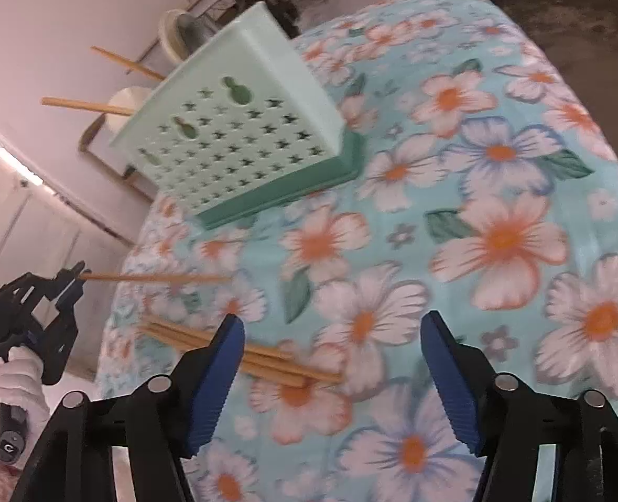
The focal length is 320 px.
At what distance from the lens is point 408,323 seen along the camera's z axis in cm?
15.2

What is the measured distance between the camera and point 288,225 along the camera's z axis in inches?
9.67

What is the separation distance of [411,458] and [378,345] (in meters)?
0.061

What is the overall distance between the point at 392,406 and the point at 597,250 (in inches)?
4.84

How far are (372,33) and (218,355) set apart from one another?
0.358 meters

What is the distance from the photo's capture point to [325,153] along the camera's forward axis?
0.729 feet

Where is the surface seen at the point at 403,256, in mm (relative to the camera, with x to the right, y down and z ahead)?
(51, 3, 171)

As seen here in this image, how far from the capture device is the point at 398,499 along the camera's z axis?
0.107 m

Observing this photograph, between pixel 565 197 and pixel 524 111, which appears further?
pixel 524 111

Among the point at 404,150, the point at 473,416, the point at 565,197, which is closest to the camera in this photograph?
the point at 473,416

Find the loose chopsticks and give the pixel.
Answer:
(244, 354)

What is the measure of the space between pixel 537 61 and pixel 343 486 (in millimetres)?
312

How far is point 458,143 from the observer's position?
0.179m

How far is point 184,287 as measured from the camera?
290mm

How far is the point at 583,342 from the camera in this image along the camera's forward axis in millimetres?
94

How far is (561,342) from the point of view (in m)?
0.101

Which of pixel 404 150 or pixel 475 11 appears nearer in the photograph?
pixel 404 150

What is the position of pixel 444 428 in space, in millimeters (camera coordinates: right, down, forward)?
(56, 77, 114)
